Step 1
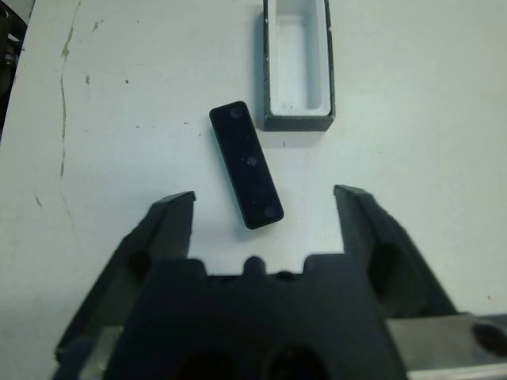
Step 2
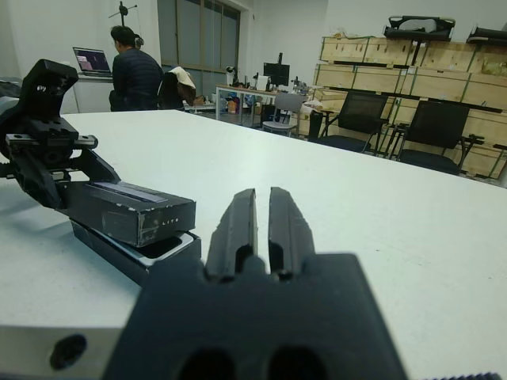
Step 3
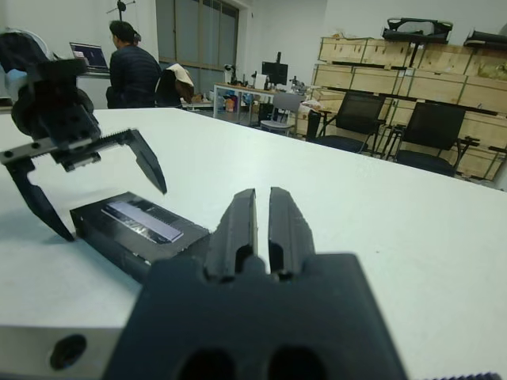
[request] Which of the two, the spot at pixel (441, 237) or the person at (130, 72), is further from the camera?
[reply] The person at (130, 72).
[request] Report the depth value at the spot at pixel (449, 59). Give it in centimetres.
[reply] Approx. 221.9 centimeters.
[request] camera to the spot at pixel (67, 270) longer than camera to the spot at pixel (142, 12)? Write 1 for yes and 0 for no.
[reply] 0
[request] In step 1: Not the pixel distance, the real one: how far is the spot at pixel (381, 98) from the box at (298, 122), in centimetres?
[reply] Approx. 8.0 centimeters.
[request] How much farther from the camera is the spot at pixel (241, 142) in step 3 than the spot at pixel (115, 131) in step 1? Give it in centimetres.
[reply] 39.3 centimeters.
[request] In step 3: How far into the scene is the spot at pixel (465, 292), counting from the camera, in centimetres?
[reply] Approx. 21.1 centimeters.
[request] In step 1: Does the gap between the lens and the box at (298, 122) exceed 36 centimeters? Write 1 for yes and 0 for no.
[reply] 0
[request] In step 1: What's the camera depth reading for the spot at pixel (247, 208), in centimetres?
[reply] Approx. 16.0 centimeters.
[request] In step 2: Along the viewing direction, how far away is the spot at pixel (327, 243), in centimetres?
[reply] Approx. 24.6 centimeters.
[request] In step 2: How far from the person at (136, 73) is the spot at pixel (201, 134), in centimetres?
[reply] Approx. 197.0 centimeters.
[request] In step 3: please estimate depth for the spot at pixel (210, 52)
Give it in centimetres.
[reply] Approx. 464.6 centimeters.
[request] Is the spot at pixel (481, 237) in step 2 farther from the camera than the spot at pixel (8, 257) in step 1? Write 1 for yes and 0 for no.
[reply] 1
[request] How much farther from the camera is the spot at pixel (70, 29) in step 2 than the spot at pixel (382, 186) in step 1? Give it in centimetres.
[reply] 264.5 centimeters.
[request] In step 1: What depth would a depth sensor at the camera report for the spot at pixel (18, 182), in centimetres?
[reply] Approx. 17.3 centimeters.
